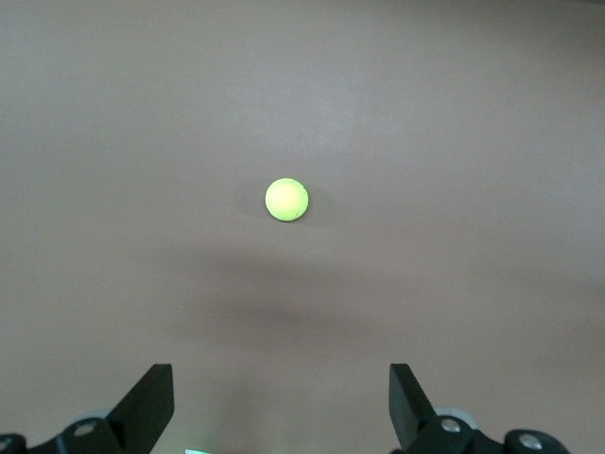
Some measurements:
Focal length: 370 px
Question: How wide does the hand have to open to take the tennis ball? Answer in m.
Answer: About 0.064 m.

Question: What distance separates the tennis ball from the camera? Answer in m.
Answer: 0.557 m.

